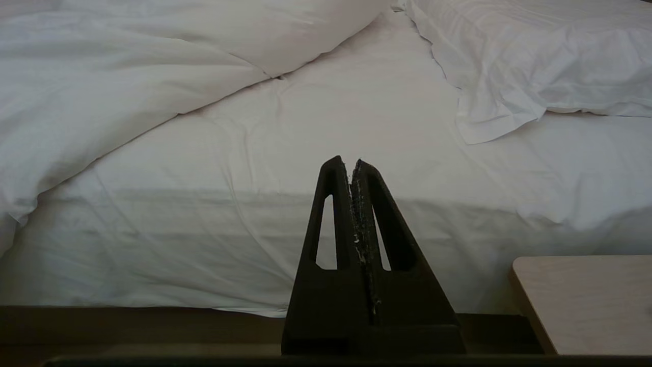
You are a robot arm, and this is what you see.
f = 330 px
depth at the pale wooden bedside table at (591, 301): 350 mm
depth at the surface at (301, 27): 605 mm
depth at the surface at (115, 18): 494 mm
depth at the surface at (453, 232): 418 mm
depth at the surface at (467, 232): 418 mm
